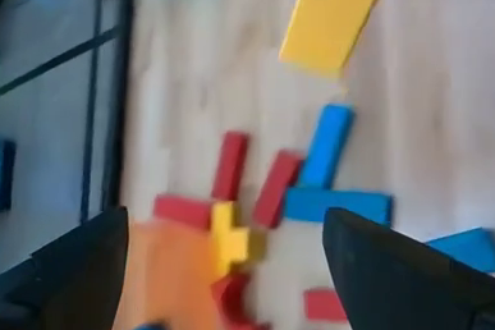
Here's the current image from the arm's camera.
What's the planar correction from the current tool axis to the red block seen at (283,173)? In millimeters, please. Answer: right 80 mm / down 94 mm
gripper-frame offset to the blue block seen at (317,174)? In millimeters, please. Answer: right 106 mm / down 86 mm / forward 253 mm
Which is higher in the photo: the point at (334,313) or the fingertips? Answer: the fingertips
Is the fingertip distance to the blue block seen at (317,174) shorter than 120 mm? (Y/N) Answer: N
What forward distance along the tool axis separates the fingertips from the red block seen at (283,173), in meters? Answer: approximately 0.275 m
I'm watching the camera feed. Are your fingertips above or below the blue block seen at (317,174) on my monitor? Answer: below
